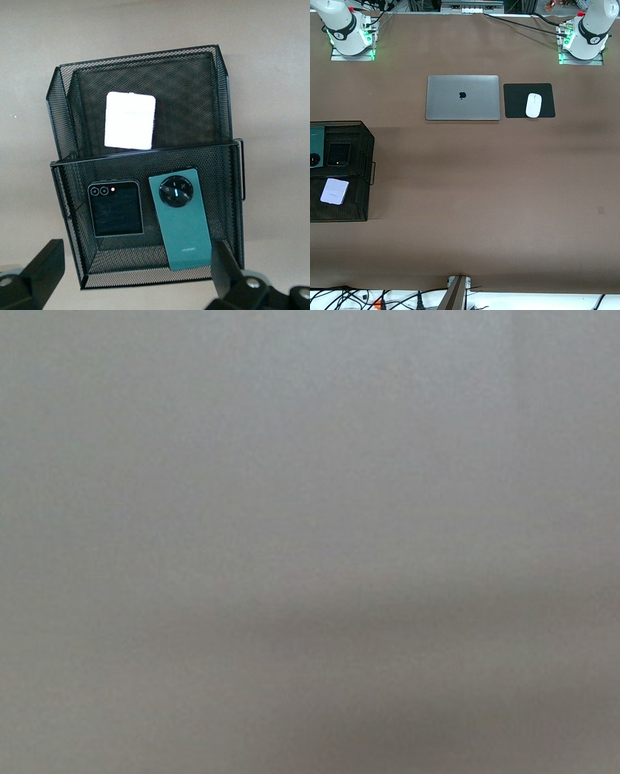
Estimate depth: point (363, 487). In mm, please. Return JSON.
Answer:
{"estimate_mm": 571}
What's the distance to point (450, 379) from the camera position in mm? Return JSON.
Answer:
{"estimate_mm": 551}
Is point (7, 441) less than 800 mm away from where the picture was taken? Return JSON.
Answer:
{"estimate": true}
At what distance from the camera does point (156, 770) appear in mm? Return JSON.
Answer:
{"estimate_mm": 627}
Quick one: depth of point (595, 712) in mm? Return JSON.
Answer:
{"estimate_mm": 568}
